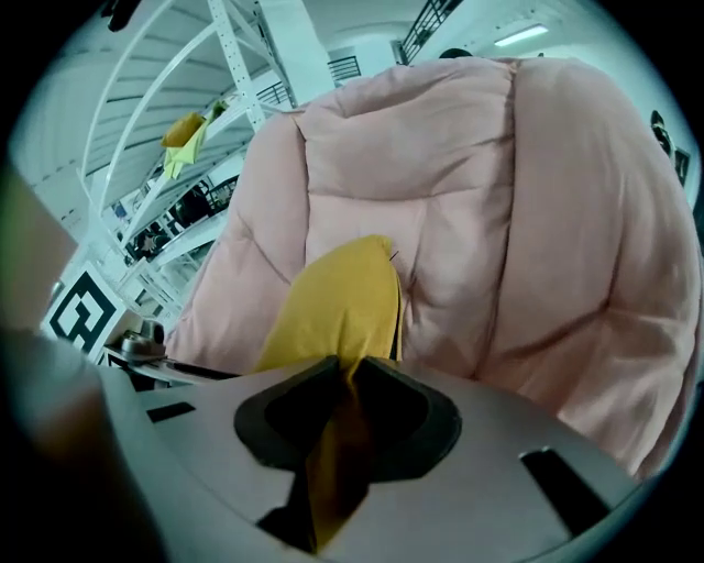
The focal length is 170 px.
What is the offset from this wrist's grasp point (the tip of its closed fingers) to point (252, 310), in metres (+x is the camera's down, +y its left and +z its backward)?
(0.008, 0.183, -0.177)

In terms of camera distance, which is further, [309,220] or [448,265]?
[309,220]

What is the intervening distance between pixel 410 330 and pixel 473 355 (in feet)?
0.298

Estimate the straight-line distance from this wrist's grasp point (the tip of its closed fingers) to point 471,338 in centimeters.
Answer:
16.8

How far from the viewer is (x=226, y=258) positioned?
0.273 metres

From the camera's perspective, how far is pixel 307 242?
32.8cm

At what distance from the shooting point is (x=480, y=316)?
16.8 cm

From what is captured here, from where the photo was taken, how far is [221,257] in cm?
27.2

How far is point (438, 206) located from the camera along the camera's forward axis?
19.5 cm

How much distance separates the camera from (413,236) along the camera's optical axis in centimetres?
22.5

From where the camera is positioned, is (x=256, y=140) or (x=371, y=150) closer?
(x=371, y=150)

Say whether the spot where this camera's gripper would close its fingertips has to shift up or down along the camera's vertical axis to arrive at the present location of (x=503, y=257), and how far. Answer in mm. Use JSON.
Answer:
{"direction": "up", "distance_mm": 76}

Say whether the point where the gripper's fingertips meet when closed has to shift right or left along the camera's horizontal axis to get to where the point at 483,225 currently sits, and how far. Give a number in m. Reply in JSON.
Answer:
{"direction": "right", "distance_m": 0.159}

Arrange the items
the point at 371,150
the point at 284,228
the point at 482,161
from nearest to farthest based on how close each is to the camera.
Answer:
the point at 482,161 → the point at 371,150 → the point at 284,228

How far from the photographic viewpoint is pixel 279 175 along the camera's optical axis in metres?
0.281

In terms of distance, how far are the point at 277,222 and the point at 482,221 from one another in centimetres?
33.2

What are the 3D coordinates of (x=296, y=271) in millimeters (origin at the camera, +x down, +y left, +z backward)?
(-15, 120, -341)

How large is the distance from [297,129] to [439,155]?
0.294 meters

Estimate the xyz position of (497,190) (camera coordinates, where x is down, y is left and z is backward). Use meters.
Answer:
(-0.103, -0.170, -0.145)

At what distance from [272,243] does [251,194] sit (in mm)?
108

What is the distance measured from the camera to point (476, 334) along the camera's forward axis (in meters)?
0.170

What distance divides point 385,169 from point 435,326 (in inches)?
8.94

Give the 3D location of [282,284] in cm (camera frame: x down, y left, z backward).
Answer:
(1.3, 15.1, -33.7)

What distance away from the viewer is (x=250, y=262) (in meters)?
0.294

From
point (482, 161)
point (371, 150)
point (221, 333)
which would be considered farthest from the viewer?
point (221, 333)

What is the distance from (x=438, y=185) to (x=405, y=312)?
187 millimetres

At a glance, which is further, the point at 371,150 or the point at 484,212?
the point at 371,150
